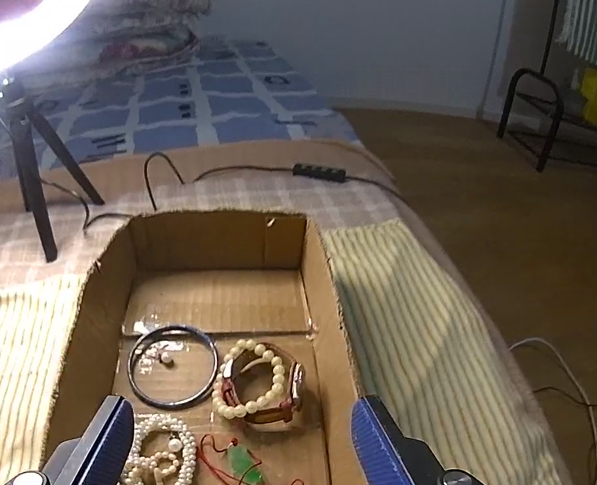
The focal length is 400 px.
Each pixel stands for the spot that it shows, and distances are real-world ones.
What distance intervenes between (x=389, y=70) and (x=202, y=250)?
165.4 cm

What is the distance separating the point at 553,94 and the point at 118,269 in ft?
6.80

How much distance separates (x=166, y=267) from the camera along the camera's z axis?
358mm

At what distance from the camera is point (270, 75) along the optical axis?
1010mm

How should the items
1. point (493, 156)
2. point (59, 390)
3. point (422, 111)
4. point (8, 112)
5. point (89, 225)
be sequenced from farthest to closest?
point (422, 111) → point (493, 156) → point (89, 225) → point (8, 112) → point (59, 390)

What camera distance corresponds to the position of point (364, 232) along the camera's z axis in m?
0.42

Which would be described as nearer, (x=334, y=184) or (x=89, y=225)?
(x=89, y=225)

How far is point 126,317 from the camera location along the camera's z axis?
12.16 inches

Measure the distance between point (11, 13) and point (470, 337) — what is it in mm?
518

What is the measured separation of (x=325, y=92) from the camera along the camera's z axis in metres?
1.72

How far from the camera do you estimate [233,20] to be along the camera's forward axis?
1.43 meters

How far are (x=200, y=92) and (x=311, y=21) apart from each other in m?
0.90

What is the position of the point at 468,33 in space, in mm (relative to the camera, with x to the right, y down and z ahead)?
(834, -1012, 1630)

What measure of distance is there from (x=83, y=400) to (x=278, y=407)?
0.13 metres

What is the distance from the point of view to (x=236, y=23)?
4.723 ft

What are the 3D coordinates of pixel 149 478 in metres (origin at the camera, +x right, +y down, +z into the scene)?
(-0.090, 0.145, 0.206)

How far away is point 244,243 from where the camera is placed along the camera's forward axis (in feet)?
1.17

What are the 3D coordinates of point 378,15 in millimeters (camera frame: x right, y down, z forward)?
(372, -987, 1533)

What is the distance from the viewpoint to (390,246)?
40.9 centimetres

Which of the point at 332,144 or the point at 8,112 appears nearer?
the point at 8,112

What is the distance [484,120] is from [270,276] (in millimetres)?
1946

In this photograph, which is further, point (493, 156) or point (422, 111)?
point (422, 111)

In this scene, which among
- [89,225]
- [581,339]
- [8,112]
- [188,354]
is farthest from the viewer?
[581,339]
